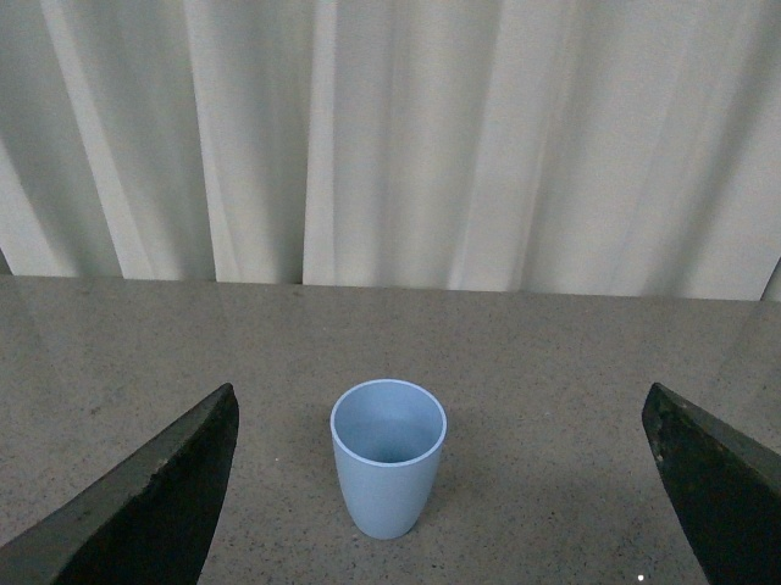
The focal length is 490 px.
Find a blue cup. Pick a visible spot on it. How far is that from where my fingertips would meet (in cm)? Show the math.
Where the fingertips would meet: at (432, 402), depth ≈ 10.2 cm
Blue cup: at (388, 423), depth ≈ 37.4 cm
Ahead = object depth - fingertip depth = 37.4 - 10.2 = 27.2 cm
Right of the fingertips ≈ -1.0 cm
Down from the fingertips ≈ 7.4 cm
Total distance = sqrt(ahead^2 + right^2 + down^2) = sqrt(27.2^2 + (-1.0)^2 + 7.4^2) = 28.2 cm
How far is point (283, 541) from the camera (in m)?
0.353
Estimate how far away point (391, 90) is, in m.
0.534
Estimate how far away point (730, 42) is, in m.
0.505
